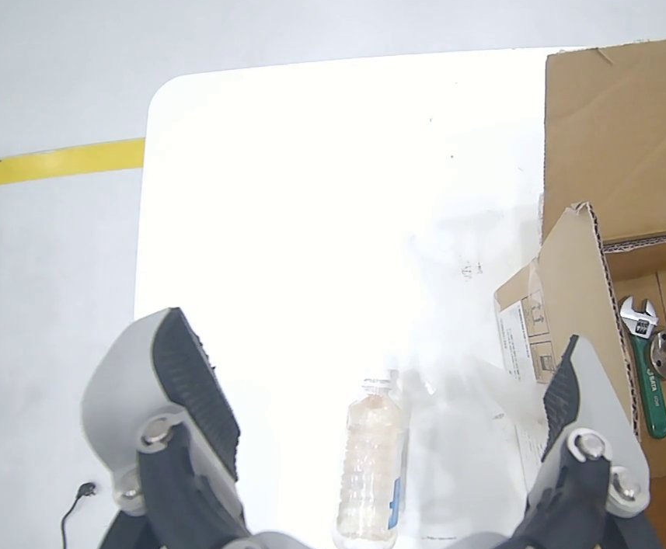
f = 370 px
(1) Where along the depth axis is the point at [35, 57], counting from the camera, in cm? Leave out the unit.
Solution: 147.6
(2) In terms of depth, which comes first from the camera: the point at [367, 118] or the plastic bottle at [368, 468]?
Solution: plastic bottle at [368, 468]
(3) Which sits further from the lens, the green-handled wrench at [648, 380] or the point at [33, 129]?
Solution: point at [33, 129]
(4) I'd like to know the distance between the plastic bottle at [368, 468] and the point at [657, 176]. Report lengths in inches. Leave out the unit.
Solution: 13.7
